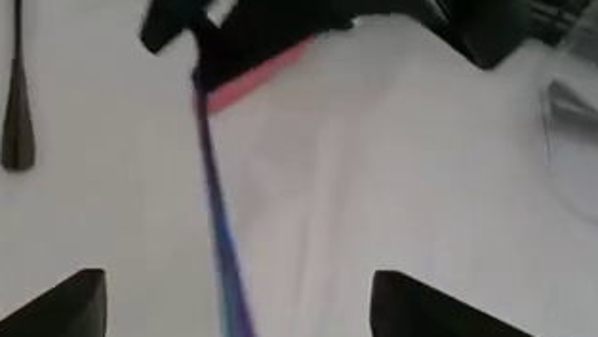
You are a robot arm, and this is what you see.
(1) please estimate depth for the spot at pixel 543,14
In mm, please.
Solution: Approximately 563 mm.
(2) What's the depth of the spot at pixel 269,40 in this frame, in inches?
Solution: Roughly 7.9 in.
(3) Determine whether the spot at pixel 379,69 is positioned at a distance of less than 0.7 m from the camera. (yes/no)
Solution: yes
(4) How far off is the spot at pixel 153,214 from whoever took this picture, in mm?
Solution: It's about 337 mm away.
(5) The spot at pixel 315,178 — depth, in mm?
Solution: That's 394 mm.
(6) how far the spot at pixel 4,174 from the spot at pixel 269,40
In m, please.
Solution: Just about 0.194 m.
